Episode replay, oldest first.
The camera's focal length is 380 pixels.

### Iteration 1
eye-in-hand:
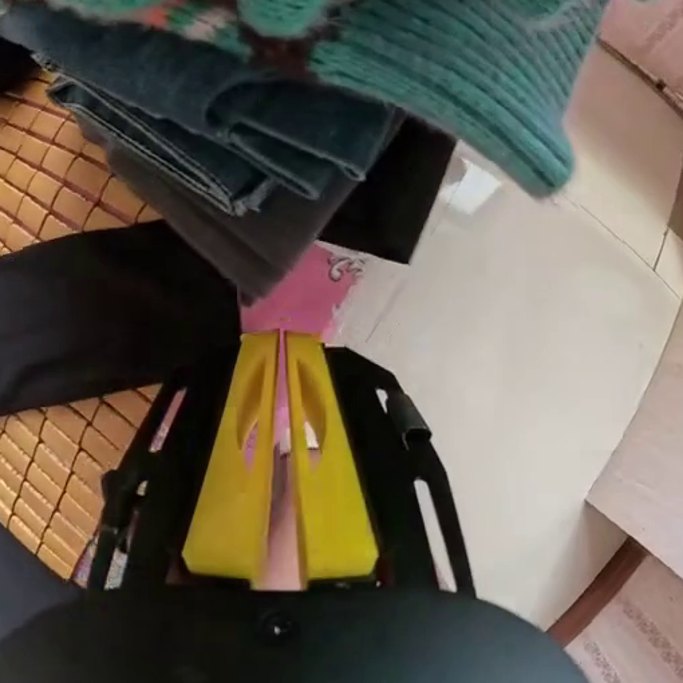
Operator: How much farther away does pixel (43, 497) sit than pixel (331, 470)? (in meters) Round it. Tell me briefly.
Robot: Just about 0.15 m.
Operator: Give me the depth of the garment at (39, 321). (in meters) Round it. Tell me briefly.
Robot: Depth: 0.21 m.
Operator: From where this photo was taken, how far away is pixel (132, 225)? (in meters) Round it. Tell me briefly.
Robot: 0.21 m.

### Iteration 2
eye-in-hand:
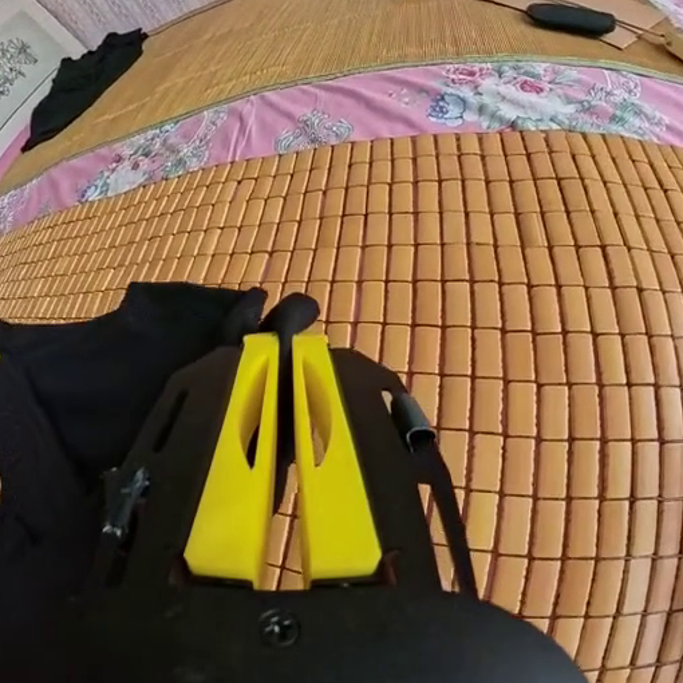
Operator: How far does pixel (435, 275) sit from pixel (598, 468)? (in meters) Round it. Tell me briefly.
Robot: ~0.19 m
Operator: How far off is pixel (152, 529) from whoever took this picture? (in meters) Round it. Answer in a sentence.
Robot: It's roughly 0.06 m from the lens.
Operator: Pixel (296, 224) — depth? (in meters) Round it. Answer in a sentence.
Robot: It's 0.37 m away.
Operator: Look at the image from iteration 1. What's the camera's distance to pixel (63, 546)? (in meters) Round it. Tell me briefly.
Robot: 0.23 m or so.
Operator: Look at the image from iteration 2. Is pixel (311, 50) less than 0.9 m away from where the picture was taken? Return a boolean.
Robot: True
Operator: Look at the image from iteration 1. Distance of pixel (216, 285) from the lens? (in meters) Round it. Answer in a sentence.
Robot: It's 0.22 m away.
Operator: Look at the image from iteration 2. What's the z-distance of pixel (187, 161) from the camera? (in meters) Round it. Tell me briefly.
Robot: Looks like 0.48 m.
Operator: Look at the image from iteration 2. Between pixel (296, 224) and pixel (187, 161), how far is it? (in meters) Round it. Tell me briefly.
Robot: ~0.25 m
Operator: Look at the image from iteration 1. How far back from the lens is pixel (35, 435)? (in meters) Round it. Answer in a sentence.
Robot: It's about 0.22 m away.
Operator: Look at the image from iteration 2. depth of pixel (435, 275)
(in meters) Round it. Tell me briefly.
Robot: Roughly 0.30 m.
